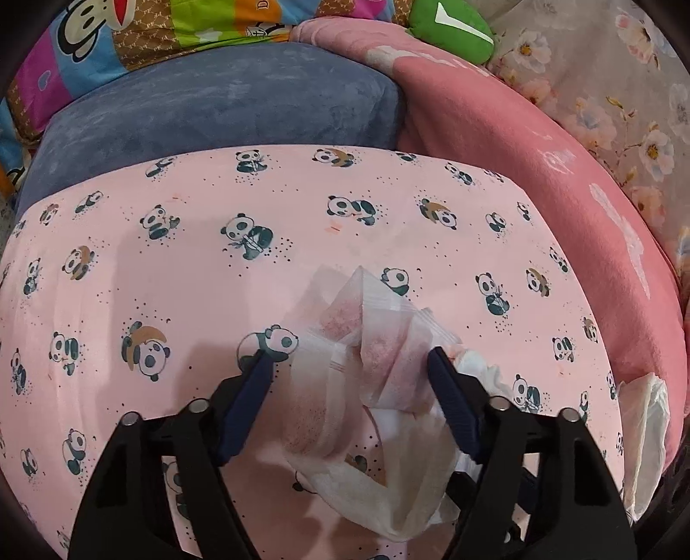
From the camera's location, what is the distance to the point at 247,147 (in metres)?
0.196

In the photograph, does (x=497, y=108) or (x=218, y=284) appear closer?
(x=218, y=284)

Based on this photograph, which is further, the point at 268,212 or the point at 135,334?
the point at 268,212

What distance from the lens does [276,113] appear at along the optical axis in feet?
1.016

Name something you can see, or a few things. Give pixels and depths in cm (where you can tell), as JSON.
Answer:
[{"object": "green plush", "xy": [448, 30]}, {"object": "pink panda-print sheet", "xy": [172, 267], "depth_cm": 13.1}, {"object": "rose-pink blanket", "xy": [538, 142], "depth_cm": 30.3}, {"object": "grey-blue cushion", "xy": [224, 107], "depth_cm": 25.9}]

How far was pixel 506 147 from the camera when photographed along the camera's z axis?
0.317 meters

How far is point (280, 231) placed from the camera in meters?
0.158

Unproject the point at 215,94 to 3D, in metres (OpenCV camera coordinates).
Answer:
(-0.186, -0.259, 0.260)

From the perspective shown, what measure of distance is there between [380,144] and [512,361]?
0.493 m

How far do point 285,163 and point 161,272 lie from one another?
12.5cm

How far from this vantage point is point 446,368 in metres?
0.096

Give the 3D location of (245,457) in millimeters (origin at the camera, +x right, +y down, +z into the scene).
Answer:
(-48, 80, 95)

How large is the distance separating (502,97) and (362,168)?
50.0 centimetres

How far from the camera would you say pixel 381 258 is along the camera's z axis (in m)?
0.166

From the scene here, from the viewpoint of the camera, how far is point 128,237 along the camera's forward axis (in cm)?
13.2

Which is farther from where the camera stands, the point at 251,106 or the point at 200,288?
the point at 251,106

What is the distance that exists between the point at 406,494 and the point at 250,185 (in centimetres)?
21.1

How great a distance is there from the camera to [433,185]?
0.735ft
